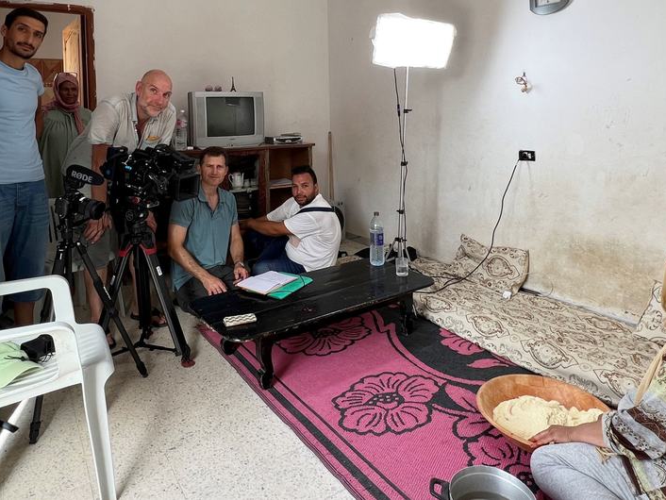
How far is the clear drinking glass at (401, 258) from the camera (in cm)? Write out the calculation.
Endpoints: (401, 241), (402, 276)
Actual size ~ 19.3 cm
Apparent size = sqrt((402 - 401)**2 + (276 - 241)**2) = 35 px
Focal length ~ 570 px
Distance from the camera = focal length * actual size / apparent size = 570 * 19.3 / 35 = 314.3 cm
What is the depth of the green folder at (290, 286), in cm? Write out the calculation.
Endpoints: (270, 297), (307, 276)
Actual size ~ 21.0 cm
Apparent size = sqrt((307 - 270)**2 + (297 - 276)**2) = 43 px
Distance from the camera = focal length * actual size / apparent size = 570 * 21.0 / 43 = 278.4 cm
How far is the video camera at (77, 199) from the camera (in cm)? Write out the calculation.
Endpoints: (77, 164), (77, 226)
Actual size ~ 25.2 cm
Apparent size = 226 - 164 = 62 px
Distance from the camera = focal length * actual size / apparent size = 570 * 25.2 / 62 = 231.7 cm
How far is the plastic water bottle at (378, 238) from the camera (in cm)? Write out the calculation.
Endpoints: (377, 211), (377, 266)
Actual size ~ 31.1 cm
Apparent size = 266 - 211 = 55 px
Distance from the camera = focal length * actual size / apparent size = 570 * 31.1 / 55 = 322.3 cm
